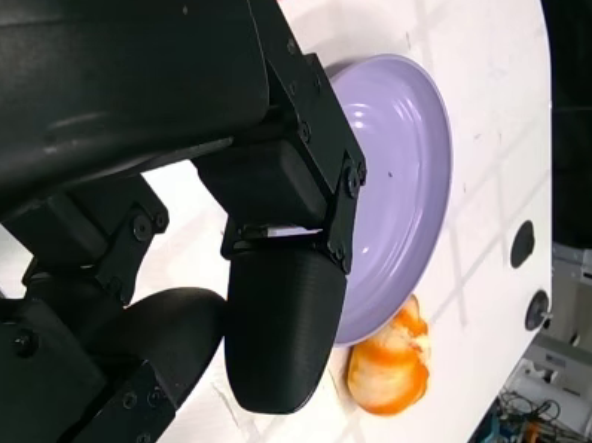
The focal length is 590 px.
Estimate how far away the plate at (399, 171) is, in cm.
44.1
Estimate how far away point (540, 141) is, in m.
0.648
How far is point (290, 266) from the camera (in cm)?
12.2
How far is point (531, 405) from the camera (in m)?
2.324
